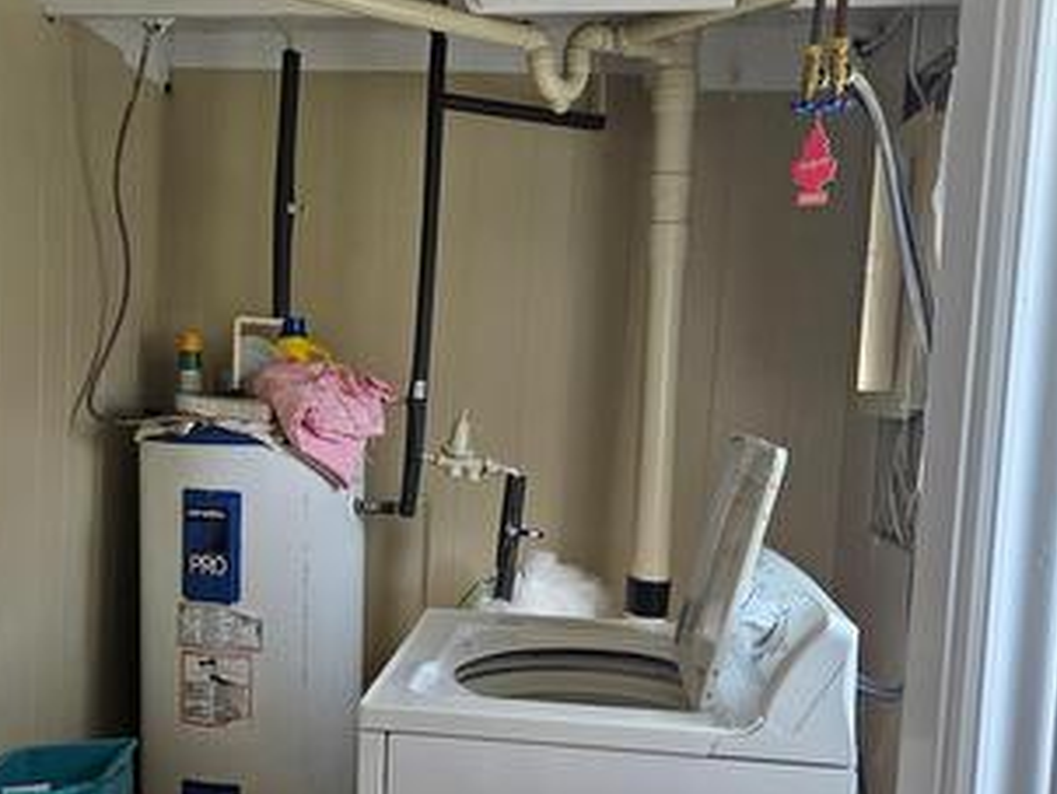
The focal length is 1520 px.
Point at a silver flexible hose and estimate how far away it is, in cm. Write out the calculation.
Pixel: (901, 211)
Edge pixels: (859, 71), (929, 355)
Size in pixels = √((929 − 859)² + (355 − 71)²) = 292 px
Actual size ≈ 40.1 cm
Depth = focal length × actual size / size in pixels = 1520 × 40.1 / 292 = 208.7 cm
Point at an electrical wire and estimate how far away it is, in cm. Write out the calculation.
Pixel: (124, 246)
Edge pixels: (96, 421), (145, 26)
Size in pixels = √((145 − 96)² + (421 − 26)²) = 398 px
Actual size ≈ 86.1 cm
Depth = focal length × actual size / size in pixels = 1520 × 86.1 / 398 = 328.8 cm
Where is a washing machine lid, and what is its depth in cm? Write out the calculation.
Pixel: (726, 561)
Edge pixels: (691, 704), (761, 438)
Size in pixels = √((761 − 691)² + (704 − 438)²) = 275 px
Actual size ≈ 41.3 cm
Depth = focal length × actual size / size in pixels = 1520 × 41.3 / 275 = 228.3 cm
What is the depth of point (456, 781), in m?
2.133
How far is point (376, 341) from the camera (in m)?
3.629
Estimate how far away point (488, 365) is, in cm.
359.1
